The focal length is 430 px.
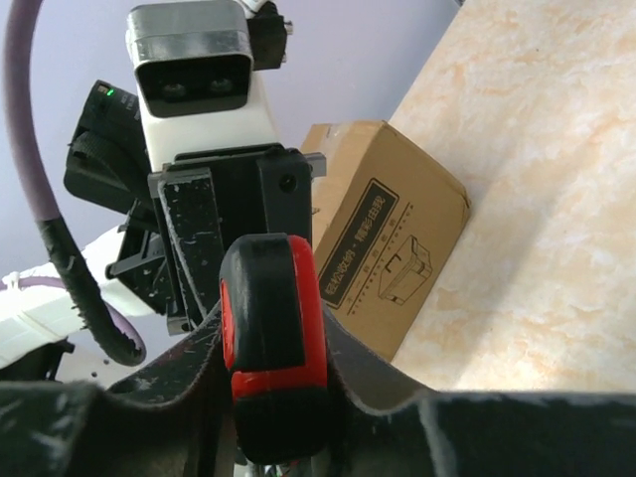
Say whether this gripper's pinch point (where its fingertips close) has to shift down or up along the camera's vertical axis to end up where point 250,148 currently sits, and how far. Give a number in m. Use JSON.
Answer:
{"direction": "up", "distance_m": 0.061}

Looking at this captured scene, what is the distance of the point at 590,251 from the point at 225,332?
43.8cm

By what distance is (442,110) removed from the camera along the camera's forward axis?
68.0 centimetres

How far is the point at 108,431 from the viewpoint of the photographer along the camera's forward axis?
1.39 inches

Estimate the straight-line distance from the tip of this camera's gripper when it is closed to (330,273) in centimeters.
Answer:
31.5

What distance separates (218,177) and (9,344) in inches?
11.56

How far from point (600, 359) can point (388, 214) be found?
0.232 metres

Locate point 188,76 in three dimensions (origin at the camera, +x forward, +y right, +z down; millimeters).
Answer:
(154, -48, -60)

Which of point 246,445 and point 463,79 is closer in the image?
point 246,445

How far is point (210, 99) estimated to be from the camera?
0.558 feet

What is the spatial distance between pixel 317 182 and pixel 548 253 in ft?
0.829

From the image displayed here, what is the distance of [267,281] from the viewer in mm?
83

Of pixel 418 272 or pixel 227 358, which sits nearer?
pixel 227 358

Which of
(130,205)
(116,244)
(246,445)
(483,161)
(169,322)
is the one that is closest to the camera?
(246,445)

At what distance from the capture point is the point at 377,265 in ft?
1.613

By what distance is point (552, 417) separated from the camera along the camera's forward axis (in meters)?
0.034

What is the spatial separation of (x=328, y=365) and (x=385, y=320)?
44.6cm

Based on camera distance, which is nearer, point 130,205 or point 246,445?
point 246,445

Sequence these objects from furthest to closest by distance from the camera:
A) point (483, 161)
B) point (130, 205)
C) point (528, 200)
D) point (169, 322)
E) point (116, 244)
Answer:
point (483, 161) → point (528, 200) → point (116, 244) → point (130, 205) → point (169, 322)

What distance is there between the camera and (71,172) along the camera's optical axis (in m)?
0.242

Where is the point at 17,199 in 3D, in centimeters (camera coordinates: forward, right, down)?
(63.7, -47.2, -6.2)

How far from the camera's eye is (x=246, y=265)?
0.084m

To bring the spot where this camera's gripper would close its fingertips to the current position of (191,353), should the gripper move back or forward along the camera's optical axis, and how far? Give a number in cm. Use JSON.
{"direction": "back", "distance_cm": 6.0}

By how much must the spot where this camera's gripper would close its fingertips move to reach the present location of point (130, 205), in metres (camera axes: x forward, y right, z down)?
(0.120, -0.106, -0.043)

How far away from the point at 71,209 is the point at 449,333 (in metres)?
0.593

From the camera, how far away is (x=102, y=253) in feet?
1.037

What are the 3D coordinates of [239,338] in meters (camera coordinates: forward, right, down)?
(0.082, -0.015, 0.019)
